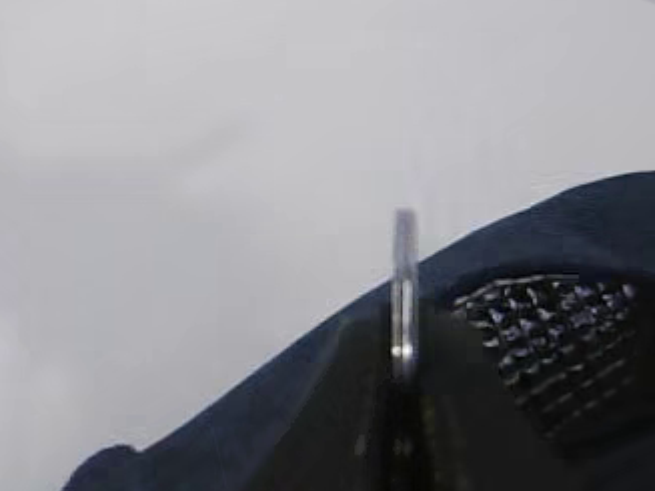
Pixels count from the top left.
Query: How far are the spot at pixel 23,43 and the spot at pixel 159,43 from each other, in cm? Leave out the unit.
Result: 9.4
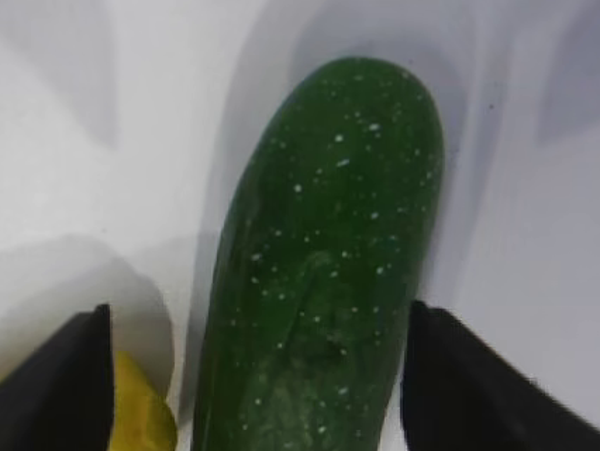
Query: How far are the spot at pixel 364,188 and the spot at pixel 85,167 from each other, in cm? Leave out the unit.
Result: 8.0
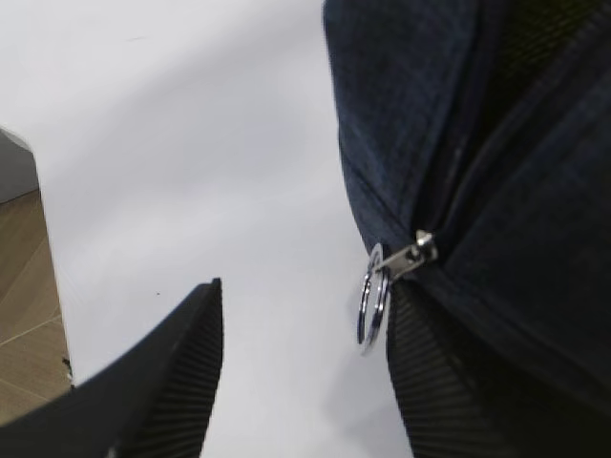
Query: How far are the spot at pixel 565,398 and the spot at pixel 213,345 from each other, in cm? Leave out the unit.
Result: 7.1
